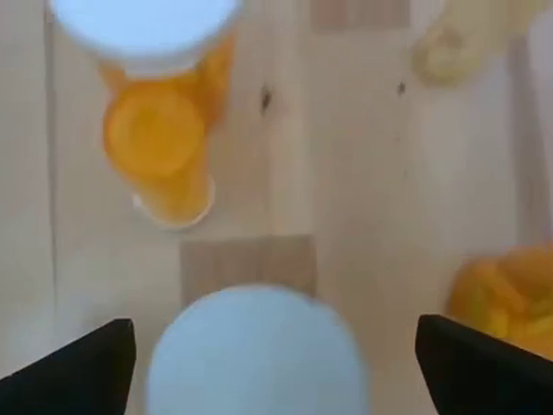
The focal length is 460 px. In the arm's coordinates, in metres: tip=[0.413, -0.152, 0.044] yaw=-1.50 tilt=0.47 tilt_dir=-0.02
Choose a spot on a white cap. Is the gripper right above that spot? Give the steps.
White cap: pixel (255, 391)
Where the gripper would land: (272, 337)
Offset right in the picture ≈ -0.006 m
Offset up in the picture ≈ -0.010 m
Picture right, in the arm's axes = (cos(yaw), sin(yaw)) = (cos(-1.50), sin(-1.50)) = (0.071, -0.997)
Picture up, in the arm's axes = (-sin(yaw), cos(yaw)) = (0.997, 0.071)
Move = offset right × picture right + offset up × picture up = -0.006 × (0.071, -0.997) + (-0.010) × (0.997, 0.071) = (-0.010, 0.005) m
Goal = tip + move = (0.413, -0.152) + (-0.010, 0.005) = (0.403, -0.147) m
Length of the move = √((-0.010)² + 0.005²) = 0.011 m
Lined up (within 0.02 m)? 0.011 < 0.02, so yes
